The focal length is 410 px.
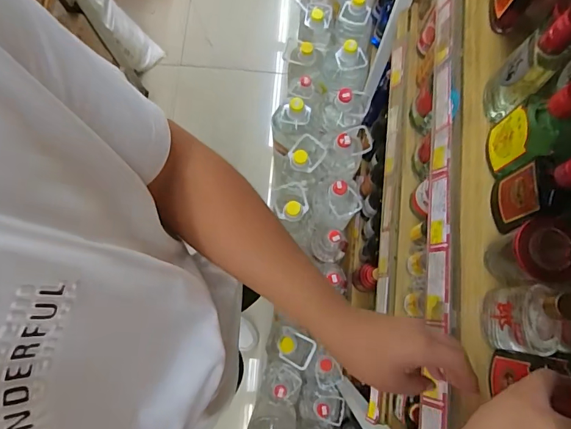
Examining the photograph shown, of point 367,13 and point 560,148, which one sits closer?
point 560,148

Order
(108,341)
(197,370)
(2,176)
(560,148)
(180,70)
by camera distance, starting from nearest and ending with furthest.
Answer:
(2,176) < (108,341) < (197,370) < (560,148) < (180,70)

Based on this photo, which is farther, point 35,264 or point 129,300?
point 129,300

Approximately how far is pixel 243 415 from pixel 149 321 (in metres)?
1.089

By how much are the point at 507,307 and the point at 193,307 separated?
0.324 m

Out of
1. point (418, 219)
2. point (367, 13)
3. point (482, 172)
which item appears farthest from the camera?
point (367, 13)

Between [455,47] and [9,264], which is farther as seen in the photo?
[455,47]

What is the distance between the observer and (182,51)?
1762 mm

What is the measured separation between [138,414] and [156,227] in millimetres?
146

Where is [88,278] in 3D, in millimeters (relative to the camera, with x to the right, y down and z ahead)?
(-121, 40, 250)

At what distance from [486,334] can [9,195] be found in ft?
1.590

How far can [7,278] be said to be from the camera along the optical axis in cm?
20.1

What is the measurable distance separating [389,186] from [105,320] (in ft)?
2.211

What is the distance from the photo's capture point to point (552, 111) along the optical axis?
15.74 inches

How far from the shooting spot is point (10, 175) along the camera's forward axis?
20.1cm

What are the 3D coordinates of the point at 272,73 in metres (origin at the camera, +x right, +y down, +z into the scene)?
(-0.050, -0.569, 1.658)

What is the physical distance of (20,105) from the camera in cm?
20.8

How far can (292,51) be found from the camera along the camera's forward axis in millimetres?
1448

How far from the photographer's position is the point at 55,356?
0.791 ft

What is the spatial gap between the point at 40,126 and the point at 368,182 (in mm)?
1228

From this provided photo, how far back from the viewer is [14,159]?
20.4 centimetres

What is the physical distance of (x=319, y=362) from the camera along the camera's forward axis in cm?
119.1

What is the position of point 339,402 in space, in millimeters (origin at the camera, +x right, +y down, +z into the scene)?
(155, 539, 1157)
